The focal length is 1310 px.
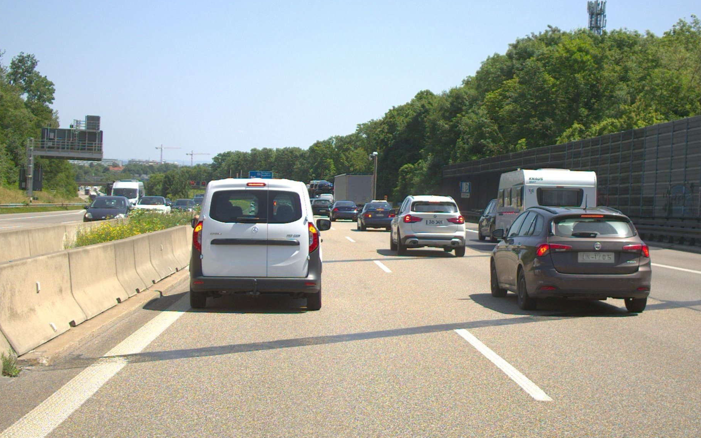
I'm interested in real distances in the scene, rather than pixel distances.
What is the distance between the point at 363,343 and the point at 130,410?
486 cm

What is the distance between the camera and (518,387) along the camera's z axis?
10.8 meters

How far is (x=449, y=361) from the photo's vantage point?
1246cm

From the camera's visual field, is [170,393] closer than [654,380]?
Yes

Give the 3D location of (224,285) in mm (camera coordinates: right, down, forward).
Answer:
(-1601, 835, 16690)

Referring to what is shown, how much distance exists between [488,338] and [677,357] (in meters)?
2.29

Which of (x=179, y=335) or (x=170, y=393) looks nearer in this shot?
(x=170, y=393)

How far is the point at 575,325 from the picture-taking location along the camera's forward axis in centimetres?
1641

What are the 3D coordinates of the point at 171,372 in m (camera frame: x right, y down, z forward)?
(-1.54, 1.32, 11.32)

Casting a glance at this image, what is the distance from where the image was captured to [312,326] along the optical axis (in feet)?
51.8

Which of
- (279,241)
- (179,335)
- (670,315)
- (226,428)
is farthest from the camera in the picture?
(670,315)

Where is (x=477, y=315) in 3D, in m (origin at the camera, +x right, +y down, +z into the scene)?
(1.70, 1.29, 17.63)

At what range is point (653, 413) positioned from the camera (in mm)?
9518

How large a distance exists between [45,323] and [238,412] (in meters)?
3.78

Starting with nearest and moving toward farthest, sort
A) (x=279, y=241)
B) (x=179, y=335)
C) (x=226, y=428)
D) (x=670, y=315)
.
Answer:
1. (x=226, y=428)
2. (x=179, y=335)
3. (x=279, y=241)
4. (x=670, y=315)

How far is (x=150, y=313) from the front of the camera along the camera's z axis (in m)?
17.1

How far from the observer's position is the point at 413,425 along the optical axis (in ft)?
29.3

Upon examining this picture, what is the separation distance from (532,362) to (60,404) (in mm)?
4805

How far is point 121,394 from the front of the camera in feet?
33.1

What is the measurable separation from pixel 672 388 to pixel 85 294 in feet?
22.9

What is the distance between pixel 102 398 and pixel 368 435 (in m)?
2.53

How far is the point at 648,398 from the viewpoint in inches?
404
